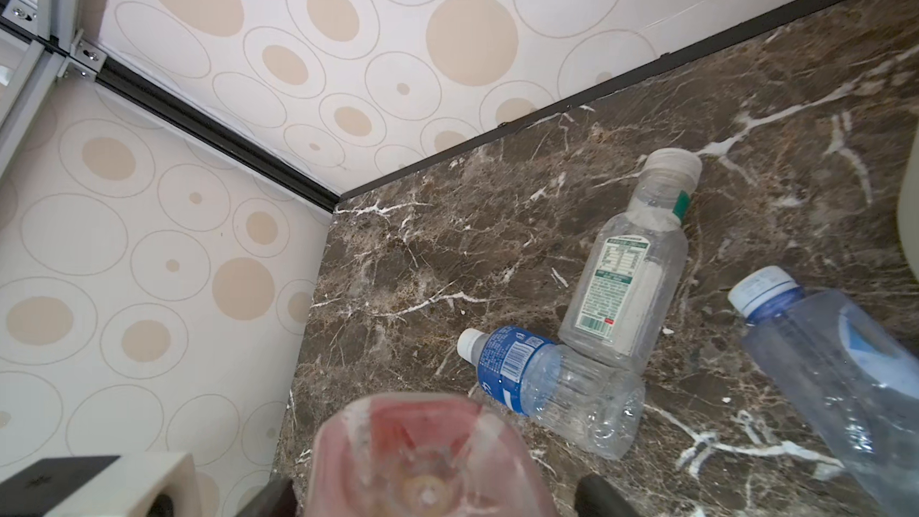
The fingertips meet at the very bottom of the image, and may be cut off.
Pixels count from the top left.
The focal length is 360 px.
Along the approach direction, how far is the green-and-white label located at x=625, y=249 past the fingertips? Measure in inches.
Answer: 7.4
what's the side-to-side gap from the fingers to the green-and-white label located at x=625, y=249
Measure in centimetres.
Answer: right by 14.3
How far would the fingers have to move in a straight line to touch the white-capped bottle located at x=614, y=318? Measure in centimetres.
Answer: 20.9
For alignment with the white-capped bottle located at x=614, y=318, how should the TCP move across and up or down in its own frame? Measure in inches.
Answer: right by 5.1, down by 1.8
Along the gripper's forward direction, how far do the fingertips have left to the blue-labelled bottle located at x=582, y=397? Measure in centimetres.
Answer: 13.4
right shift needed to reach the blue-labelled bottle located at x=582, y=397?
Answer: yes
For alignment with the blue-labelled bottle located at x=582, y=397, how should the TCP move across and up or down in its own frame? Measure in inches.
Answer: right by 4.2, down by 3.6
